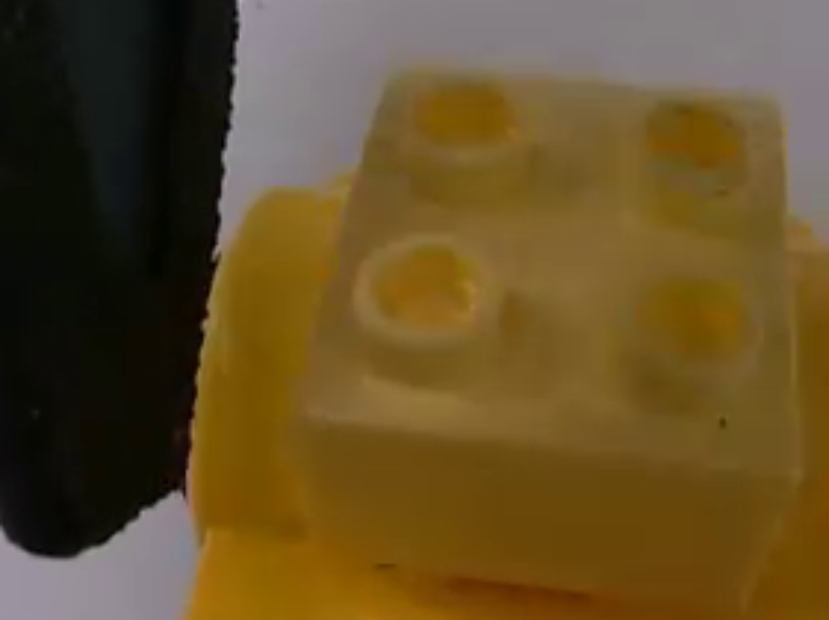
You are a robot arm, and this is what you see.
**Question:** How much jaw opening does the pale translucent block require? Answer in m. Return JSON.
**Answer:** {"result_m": 0.032}

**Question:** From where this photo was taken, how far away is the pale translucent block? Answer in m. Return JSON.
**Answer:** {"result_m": 0.078}

